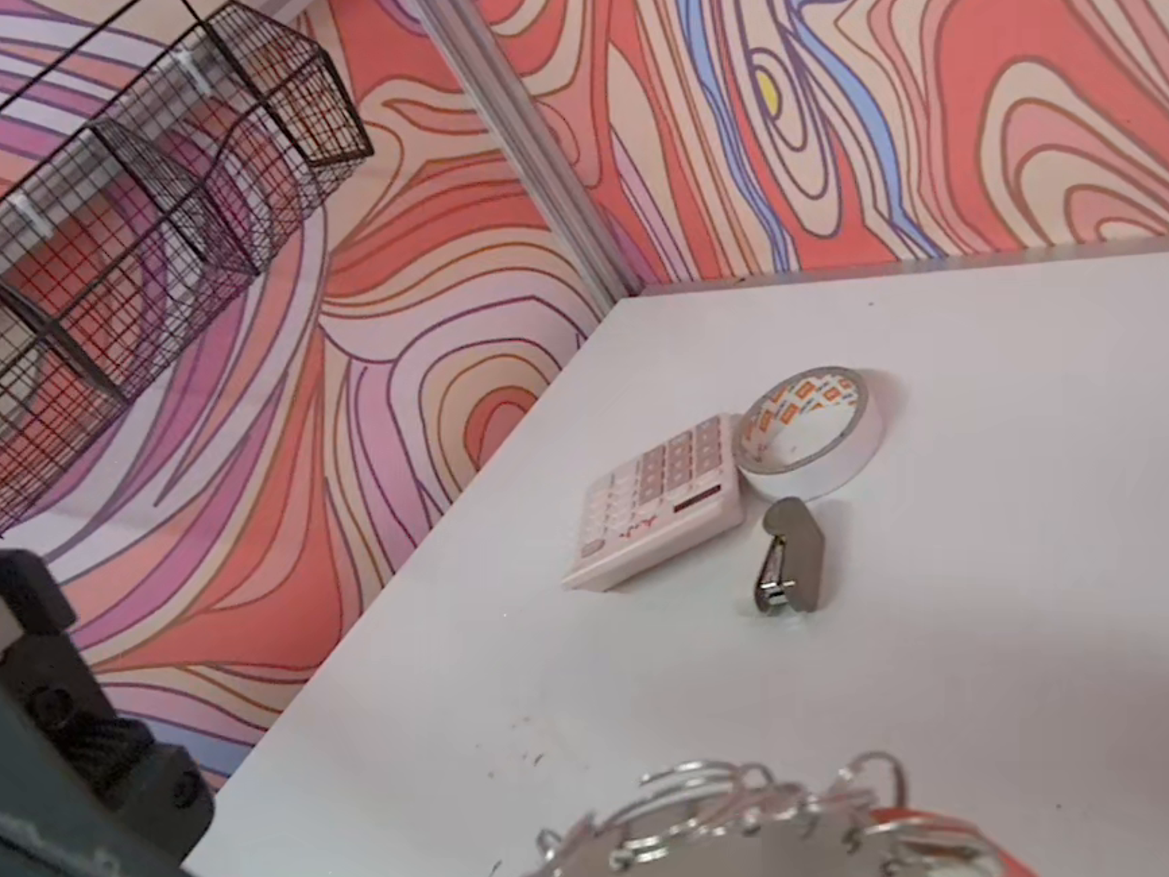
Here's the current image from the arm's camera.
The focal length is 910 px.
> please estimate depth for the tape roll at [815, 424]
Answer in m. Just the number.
0.556
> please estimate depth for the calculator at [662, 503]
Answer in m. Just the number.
0.588
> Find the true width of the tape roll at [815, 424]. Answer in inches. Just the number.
3.6
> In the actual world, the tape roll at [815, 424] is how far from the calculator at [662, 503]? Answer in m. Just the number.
0.106
